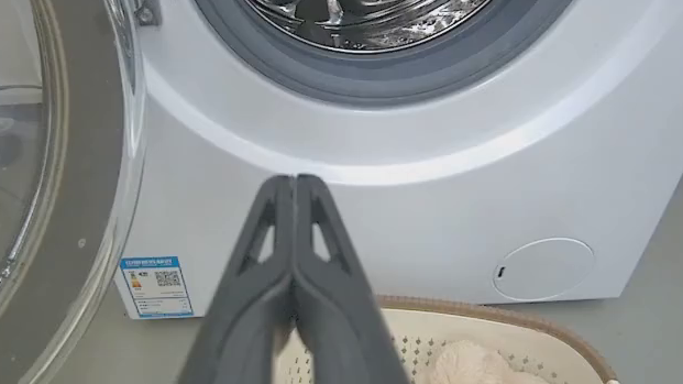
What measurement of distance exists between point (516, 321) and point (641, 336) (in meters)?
0.27

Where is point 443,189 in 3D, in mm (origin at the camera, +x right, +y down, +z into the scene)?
(101, -2, 549)

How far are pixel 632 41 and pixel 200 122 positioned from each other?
389 millimetres

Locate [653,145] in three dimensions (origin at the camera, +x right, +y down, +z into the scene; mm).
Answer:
(299, -45, 531)

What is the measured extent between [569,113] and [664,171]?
0.443 feet

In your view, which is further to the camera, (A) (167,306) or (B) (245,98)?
(A) (167,306)

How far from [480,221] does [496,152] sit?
3.46 inches

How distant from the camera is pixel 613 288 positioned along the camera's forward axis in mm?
680

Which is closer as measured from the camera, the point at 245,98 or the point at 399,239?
the point at 245,98

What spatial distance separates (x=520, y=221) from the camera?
58.7 centimetres

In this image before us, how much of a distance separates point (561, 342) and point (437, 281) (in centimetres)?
16.5

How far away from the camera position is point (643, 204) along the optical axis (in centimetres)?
58.5

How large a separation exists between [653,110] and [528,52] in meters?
0.13

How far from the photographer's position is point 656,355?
0.66 m

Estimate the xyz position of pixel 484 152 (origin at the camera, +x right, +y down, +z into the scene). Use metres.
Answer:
(0.137, -0.039, 0.532)

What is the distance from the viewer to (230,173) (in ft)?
1.70

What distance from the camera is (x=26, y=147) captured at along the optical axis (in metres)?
0.32

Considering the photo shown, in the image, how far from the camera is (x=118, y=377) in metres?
0.64

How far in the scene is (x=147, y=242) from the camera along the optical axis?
0.57 m

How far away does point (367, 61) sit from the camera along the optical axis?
50.2 centimetres
